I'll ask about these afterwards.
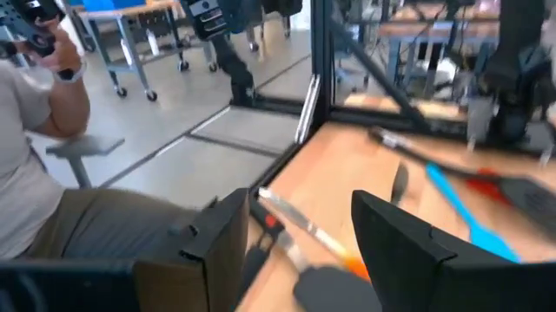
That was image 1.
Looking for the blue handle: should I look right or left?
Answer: right
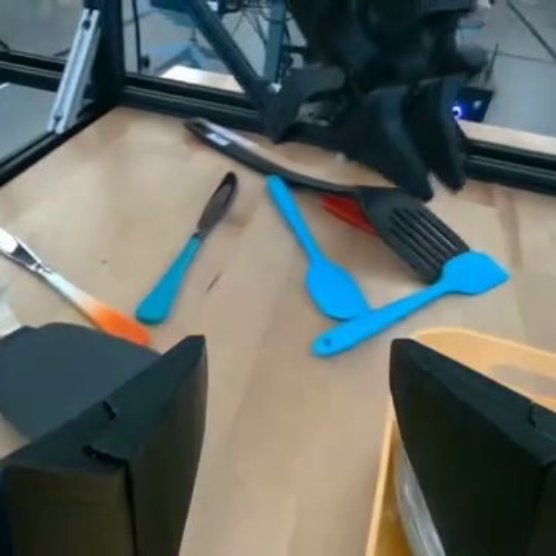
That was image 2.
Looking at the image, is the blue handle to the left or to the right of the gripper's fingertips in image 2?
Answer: left
